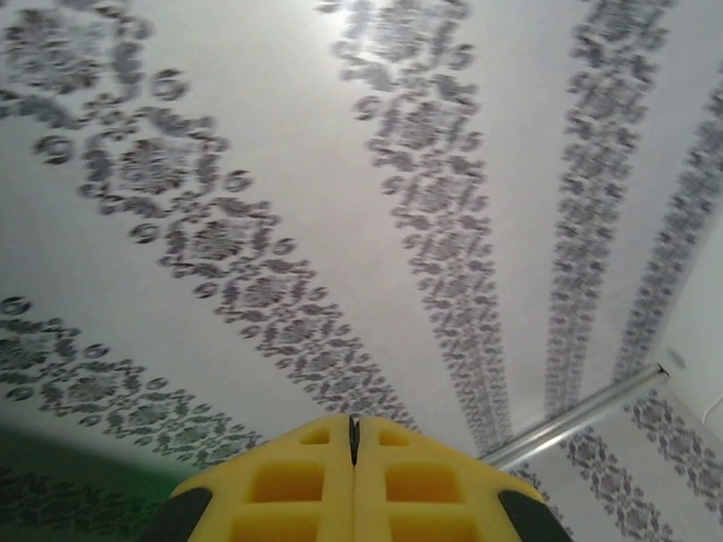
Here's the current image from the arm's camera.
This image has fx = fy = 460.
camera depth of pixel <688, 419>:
80.9 cm
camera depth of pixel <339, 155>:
25.7 cm
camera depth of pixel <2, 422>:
29.4 cm
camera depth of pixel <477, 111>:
27.5 cm
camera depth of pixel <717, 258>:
58.1 cm
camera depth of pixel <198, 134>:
21.4 cm
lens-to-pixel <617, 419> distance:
83.8 cm
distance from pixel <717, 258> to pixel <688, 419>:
37.7 cm
